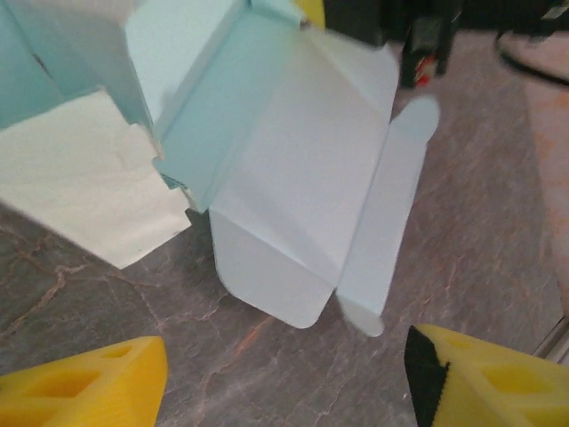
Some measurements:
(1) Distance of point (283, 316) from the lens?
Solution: 0.207 m.
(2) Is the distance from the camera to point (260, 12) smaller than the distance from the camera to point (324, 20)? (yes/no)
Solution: No.
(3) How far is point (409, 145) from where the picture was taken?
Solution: 0.319 m.
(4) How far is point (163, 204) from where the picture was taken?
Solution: 0.140 m.
